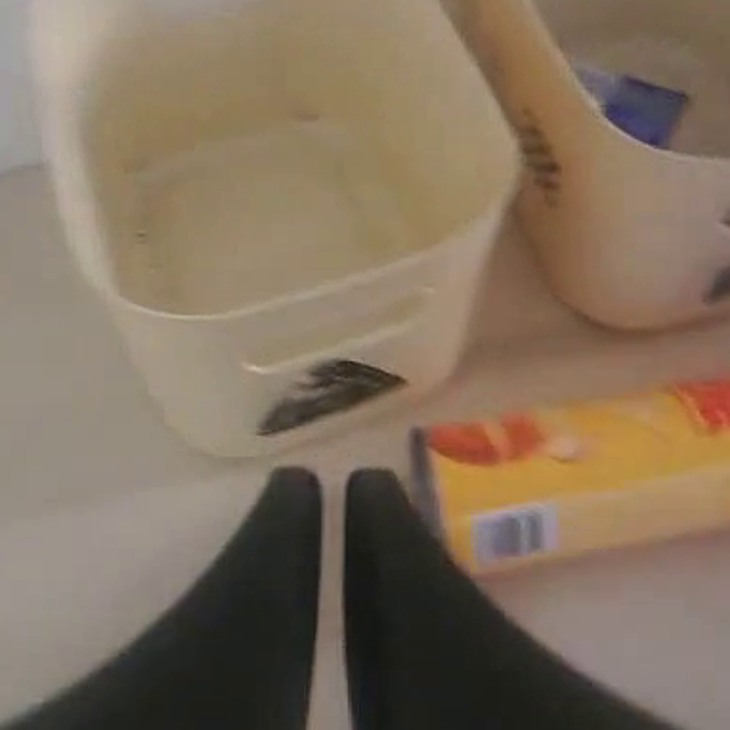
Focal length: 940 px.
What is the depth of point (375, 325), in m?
0.419
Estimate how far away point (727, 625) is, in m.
0.418
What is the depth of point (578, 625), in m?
0.421
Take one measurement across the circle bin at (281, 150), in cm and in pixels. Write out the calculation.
Physical size ≈ 19.7 cm
Edges: (76, 256), (479, 75)
Size in the image = √((479 - 76)² + (256 - 75)²) = 442 px
